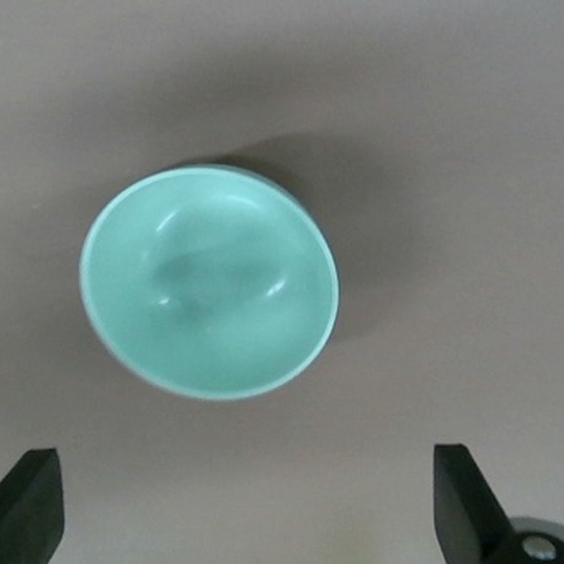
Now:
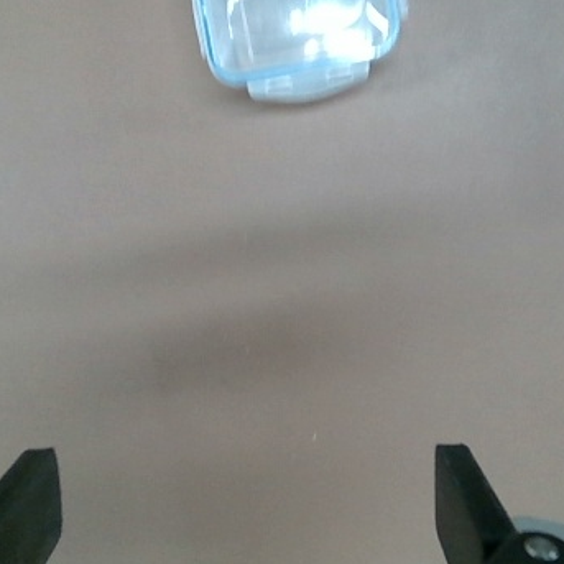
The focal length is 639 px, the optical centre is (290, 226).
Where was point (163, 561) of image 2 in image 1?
out of view
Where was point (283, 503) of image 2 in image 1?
[120, 393]
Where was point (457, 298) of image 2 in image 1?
[310, 109]
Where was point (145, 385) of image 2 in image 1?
out of view
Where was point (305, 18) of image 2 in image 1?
out of view
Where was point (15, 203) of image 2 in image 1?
out of view
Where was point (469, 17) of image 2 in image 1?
out of view
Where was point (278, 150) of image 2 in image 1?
out of view
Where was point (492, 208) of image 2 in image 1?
out of view
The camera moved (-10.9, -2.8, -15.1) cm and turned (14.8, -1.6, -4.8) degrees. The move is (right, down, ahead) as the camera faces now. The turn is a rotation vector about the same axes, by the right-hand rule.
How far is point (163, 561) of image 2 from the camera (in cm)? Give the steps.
In image 1: out of view, so can't triangulate
Depth: about 55.6 cm
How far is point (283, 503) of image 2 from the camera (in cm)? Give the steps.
In image 1: (120, 393)
Lens distortion: small
Without the rotation = (120, 393) rotated by (-14.8, 1.6, 4.8) degrees = (100, 568)
Parallax in x = 100 - 283 = -183 px
Pixels from centre = 100 - 290 = -190 px
Depth = (focal length * move right - pixels from centre * move ahead) / parallax = (639 * (-10.9) - (-190) * (-15.1)) / (-183) = (-6965.1 - 2869) / (-183) = -9834.1 / (-183) = 53.7 cm
